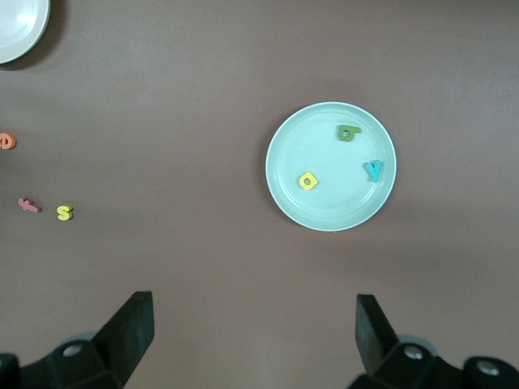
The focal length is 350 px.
Check whether the mint-green plate measures more than 10 centimetres from side to side. -> Yep.
Please report the distance between the lens and the mint-green plate. In cm, please. Number only. -> 55.3
